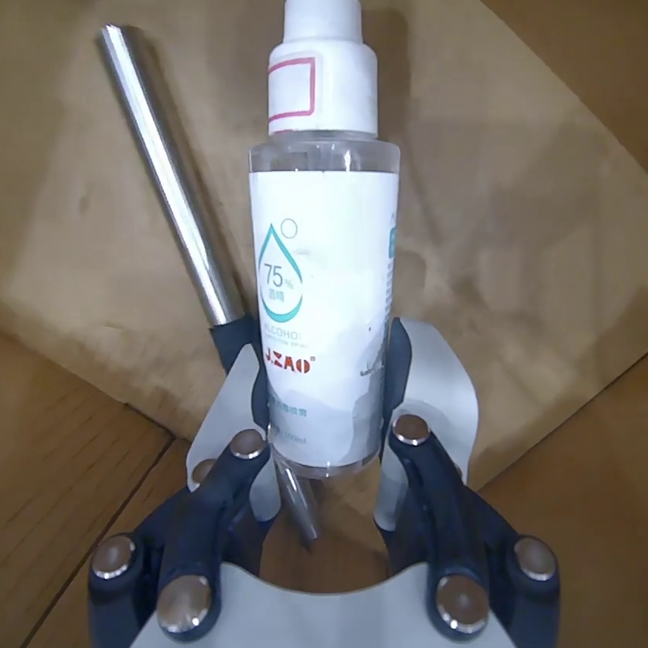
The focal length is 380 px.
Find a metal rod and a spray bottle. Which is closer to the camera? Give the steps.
Metal rod: at (167, 177), depth ≈ 13.3 cm
Spray bottle: at (320, 231), depth ≈ 8.4 cm
Depths: 8.4 < 13.3
Closer to the camera: spray bottle
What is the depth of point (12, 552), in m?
0.123
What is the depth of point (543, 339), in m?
0.163
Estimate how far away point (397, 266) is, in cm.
15.5
